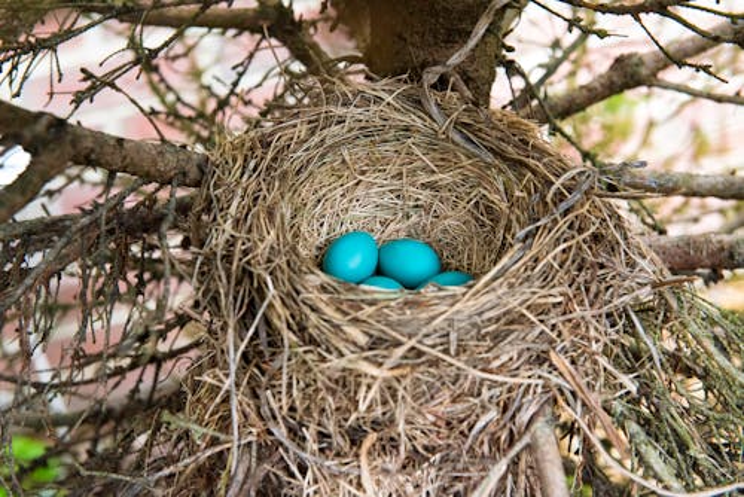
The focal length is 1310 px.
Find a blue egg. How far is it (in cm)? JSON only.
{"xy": [408, 261], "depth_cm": 58.9}
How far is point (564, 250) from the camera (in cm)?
52.0
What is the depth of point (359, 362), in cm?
47.6
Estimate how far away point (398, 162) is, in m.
0.593
